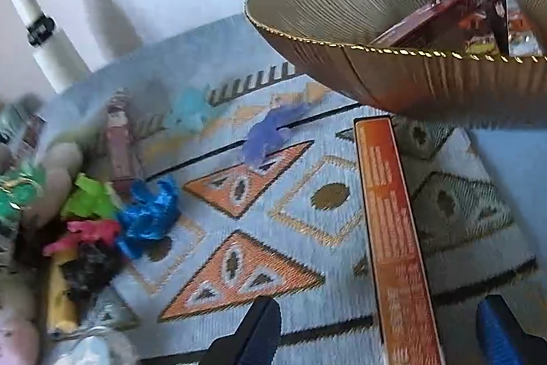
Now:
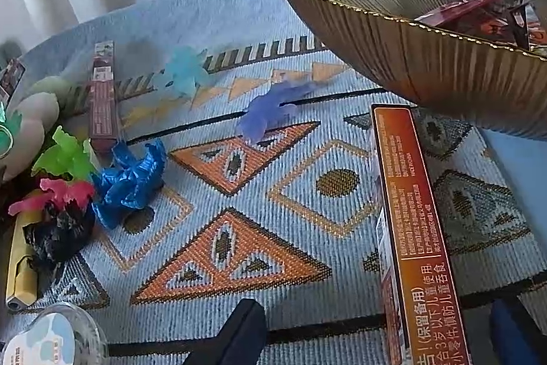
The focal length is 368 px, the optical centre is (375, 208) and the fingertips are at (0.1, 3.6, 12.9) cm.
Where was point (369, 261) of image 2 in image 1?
[359, 266]
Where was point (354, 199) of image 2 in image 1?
[345, 210]
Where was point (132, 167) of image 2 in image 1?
[149, 202]
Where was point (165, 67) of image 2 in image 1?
[173, 106]
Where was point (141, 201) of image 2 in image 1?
[160, 232]
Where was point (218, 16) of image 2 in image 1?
[218, 50]
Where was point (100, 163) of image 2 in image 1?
[122, 202]
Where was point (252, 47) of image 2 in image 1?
[252, 75]
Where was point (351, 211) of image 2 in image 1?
[342, 222]
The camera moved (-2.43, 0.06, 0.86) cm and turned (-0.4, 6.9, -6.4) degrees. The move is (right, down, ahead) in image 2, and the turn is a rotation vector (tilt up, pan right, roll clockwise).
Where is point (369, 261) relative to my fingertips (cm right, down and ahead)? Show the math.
Match in image 1: (359, 266)
Lens distortion: small
Corrected for the turn = (359, 266) rotated by (0.4, -6.9, 6.4) degrees = (308, 259)
Shift in x = 308 - 369 = -61 px
Pixels from centre = 308 - 375 = -67 px
Depth = (focal length * move right - pixels from centre * move ahead) / shift = (368 * (-2.43) - (-67) * 0.86) / (-61) = (-894.24 - (-57.62)) / (-61) = -836.62 / (-61) = 13.7 cm
Right of the camera = (x - centre x) * depth / focal length = (369 - 375) * 13.7 / 368 = -0.2 cm
Down from the camera = (y - centre y) * depth / focal length = (261 - 208) * 13.7 / 368 = 2.0 cm
From the fingertips = (right, down, depth) - fingertips = (-0.2, 2.0, 13.7) - (0.1, 3.6, 12.9) = (-0.3, -1.6, 0.8) cm
Would the fingertips close on that exact spot? maybe
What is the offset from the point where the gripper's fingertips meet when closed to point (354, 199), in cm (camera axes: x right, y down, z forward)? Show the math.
Match in image 1: (345, 210)
Lens distortion: small
Corrected for the turn = (345, 210) rotated by (0.4, -6.9, 6.4) degrees = (300, 202)
Shift in x = 300 - 354 = -54 px
Pixels from centre = 300 - 375 = -75 px
Depth = (focal length * move right - pixels from centre * move ahead) / shift = (368 * (-2.43) - (-75) * 0.86) / (-54) = (-894.24 - (-64.5)) / (-54) = -829.74 / (-54) = 15.4 cm
Right of the camera = (x - centre x) * depth / focal length = (354 - 375) * 15.4 / 368 = -0.9 cm
Down from the camera = (y - centre y) * depth / focal length = (199 - 208) * 15.4 / 368 = -0.4 cm
From the fingertips = (right, down, depth) - fingertips = (-0.9, -0.4, 15.4) - (0.1, 3.6, 12.9) = (-1.0, -4.0, 2.5) cm
Would the fingertips close on that exact spot? no
